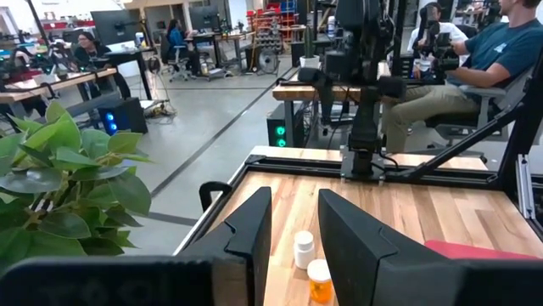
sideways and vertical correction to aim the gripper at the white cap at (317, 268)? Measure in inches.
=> Right 2.6 in, down 11.6 in.
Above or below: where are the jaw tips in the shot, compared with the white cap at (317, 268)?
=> Above.
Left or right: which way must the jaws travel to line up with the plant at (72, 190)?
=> Left.
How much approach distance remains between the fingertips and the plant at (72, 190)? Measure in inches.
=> 3.4 in.
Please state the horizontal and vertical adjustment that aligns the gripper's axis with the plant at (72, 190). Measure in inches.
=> Left 6.3 in, down 1.5 in.
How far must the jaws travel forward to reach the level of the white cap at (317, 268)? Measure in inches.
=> 11.3 in.
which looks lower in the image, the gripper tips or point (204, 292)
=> Point (204, 292).
